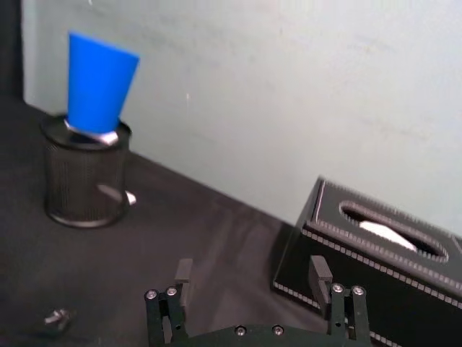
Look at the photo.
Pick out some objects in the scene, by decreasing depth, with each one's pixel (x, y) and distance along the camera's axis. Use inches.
- black mesh pen holder: [85, 176]; 10.7 in
- black tissue box: [413, 298]; 10.0 in
- blue cup: [100, 74]; 9.7 in
- small metal object: [55, 316]; 8.5 in

